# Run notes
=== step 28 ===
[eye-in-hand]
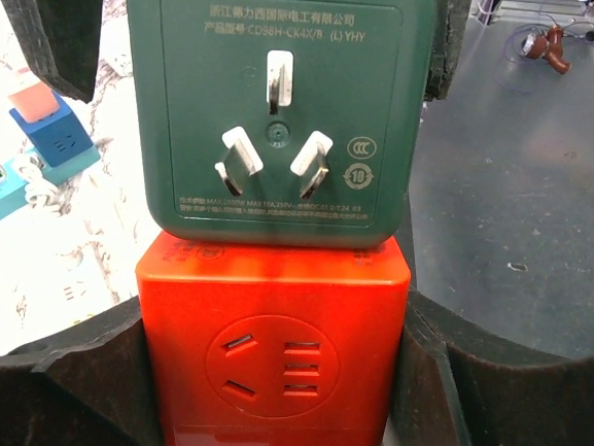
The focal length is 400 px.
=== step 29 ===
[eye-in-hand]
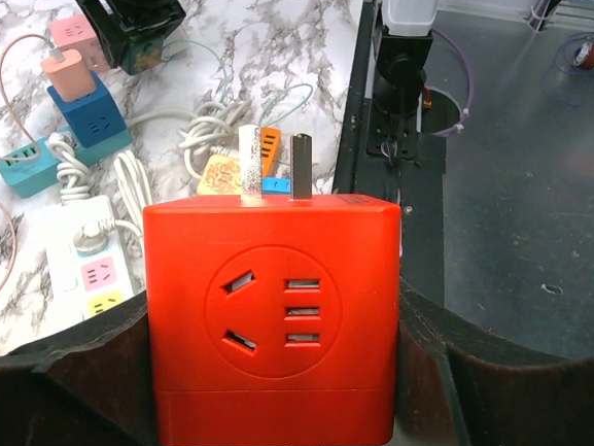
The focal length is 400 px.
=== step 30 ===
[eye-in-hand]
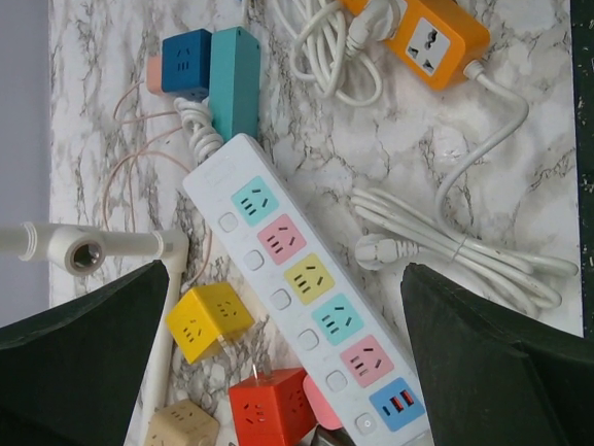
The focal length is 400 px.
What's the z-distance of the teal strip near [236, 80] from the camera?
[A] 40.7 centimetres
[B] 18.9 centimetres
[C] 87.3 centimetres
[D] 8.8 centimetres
A
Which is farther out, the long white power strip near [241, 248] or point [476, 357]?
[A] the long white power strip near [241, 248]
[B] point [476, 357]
A
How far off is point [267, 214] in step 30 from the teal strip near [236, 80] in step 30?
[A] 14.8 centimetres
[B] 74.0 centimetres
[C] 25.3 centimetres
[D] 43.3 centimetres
A
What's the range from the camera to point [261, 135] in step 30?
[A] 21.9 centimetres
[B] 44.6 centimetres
B
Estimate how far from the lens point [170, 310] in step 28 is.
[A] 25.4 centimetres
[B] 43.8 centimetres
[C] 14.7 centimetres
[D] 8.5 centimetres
D
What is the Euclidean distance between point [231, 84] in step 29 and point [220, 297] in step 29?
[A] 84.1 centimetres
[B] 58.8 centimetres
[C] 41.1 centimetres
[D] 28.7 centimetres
B
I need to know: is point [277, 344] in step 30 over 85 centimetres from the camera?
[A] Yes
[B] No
B
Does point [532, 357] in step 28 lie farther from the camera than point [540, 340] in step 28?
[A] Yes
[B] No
B
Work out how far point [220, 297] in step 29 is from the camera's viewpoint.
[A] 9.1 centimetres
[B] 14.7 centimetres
A
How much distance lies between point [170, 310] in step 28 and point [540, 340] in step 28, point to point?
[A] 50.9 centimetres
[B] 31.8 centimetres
A
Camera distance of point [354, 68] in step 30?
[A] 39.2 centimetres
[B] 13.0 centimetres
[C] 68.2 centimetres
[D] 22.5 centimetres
A
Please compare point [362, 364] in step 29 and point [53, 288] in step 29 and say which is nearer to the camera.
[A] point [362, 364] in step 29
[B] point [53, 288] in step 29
A
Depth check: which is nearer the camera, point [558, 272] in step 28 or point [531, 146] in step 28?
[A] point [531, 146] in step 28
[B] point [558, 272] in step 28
B
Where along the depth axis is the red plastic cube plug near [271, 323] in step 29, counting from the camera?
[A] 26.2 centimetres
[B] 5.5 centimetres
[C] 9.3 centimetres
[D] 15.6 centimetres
C
